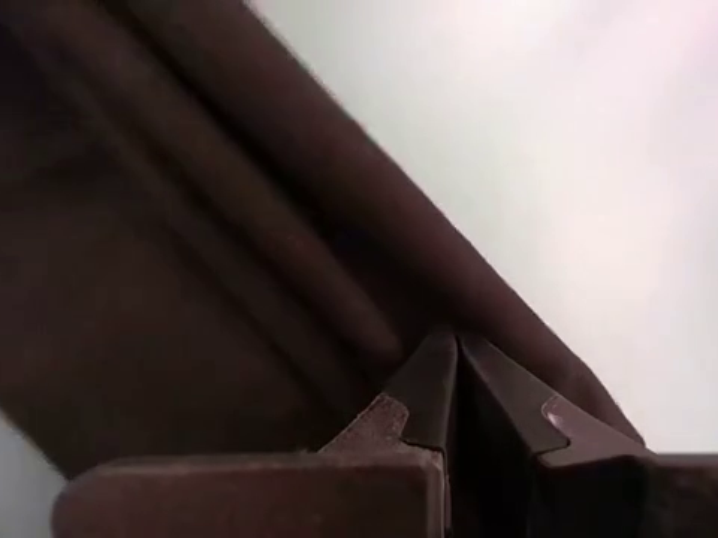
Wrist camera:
Are the camera and the surface at (256, 308) separated by more than 0.059 metres?
Yes
Would you say the dark cloth at (199, 284) lies more than 0.16 metres from where the camera is?
No
